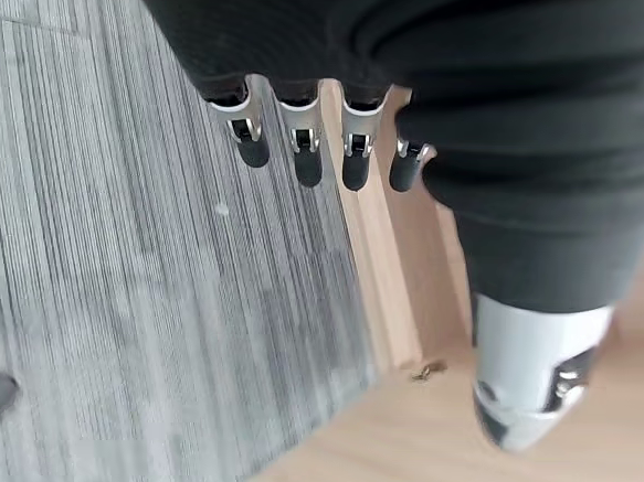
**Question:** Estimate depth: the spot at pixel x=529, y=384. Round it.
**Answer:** Around 7 centimetres.

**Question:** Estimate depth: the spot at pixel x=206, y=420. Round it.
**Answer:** Around 59 centimetres.

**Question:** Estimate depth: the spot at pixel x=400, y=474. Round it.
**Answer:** Around 45 centimetres.

